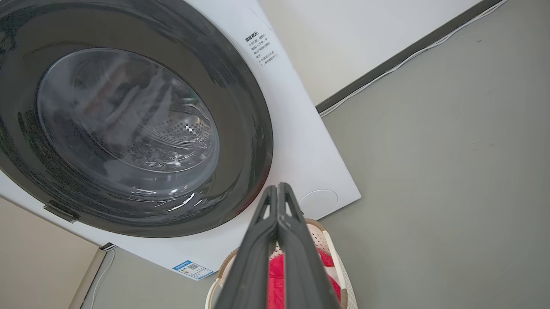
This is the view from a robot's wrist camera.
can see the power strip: no
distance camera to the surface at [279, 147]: 17.4 inches
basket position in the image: [331, 251]
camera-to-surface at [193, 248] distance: 23.8 inches
